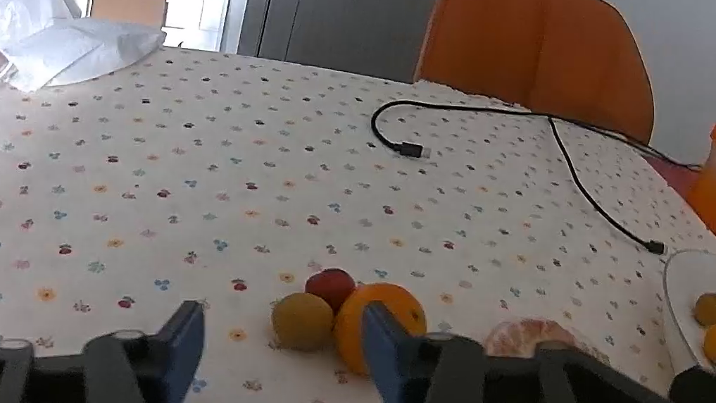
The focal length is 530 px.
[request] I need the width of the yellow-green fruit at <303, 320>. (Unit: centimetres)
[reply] My estimate is 2.8 centimetres.
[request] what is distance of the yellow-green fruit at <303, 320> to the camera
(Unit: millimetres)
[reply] About 222 millimetres.
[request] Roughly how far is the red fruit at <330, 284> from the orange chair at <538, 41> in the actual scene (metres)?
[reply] Somewhere around 0.728 metres.
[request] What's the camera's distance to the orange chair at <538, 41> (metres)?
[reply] The camera is 0.779 metres from the orange chair at <538, 41>.
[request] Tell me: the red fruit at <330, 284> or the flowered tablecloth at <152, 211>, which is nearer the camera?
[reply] The red fruit is in front.
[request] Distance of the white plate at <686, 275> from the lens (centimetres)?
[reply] That's 30.3 centimetres.
